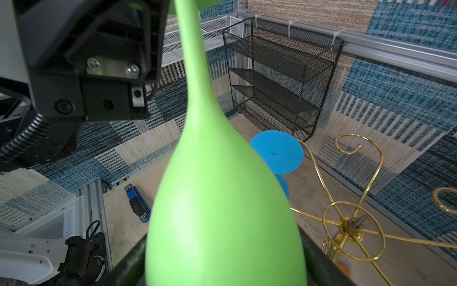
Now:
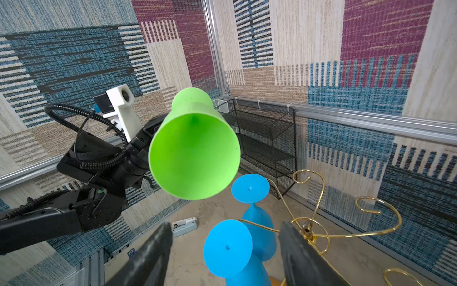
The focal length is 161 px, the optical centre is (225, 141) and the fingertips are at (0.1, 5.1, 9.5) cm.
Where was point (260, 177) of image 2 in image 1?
[286, 137]
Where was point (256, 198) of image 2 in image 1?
[286, 169]
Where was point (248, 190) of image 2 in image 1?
[272, 153]
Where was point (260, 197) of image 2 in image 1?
[291, 168]
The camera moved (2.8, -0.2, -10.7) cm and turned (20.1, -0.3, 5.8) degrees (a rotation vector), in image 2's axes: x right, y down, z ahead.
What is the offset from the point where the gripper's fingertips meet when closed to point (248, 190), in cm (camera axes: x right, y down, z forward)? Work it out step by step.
Same point in image 1: (272, 153)
Lens distortion: small
Corrected for the turn = (272, 153) rotated by (-20.1, 0.3, -5.8) degrees = (281, 208)
Shift in x = 281 - 248 = 33 px
Pixels from centre = 281 - 225 = 56 px
Depth = (focal length * move right - pixels from centre * move ahead) / shift = (161 * 2.8 - 56 * (-10.7)) / 33 = (450.8 - (-599.2)) / 33 = 1050 / 33 = 31.8 cm
Right of the camera ~ 4.5 cm
Down from the camera ~ 9.0 cm
From the fingertips = (right, down, depth) - fingertips = (4.5, 9.0, 31.8) - (0.1, 5.1, 9.5) = (4.4, 3.9, 22.3) cm
Is that point where the fingertips would close? no
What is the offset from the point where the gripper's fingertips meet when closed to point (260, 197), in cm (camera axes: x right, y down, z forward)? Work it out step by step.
Same point in image 1: (291, 168)
Lens distortion: small
Corrected for the turn = (291, 168) rotated by (-20.1, 0.3, -5.8) degrees = (306, 224)
Shift in x = 306 - 260 = 46 px
Pixels from centre = 306 - 225 = 81 px
Depth = (focal length * move right - pixels from centre * move ahead) / shift = (161 * 2.8 - 81 * (-10.7)) / 46 = (450.8 - (-866.7)) / 46 = 1317.5 / 46 = 28.6 cm
Right of the camera ~ 6.1 cm
Down from the camera ~ 9.3 cm
From the fingertips = (right, down, depth) - fingertips = (6.1, 9.3, 28.6) - (0.1, 5.1, 9.5) = (6.0, 4.2, 19.1) cm
Is that point where the fingertips would close? no
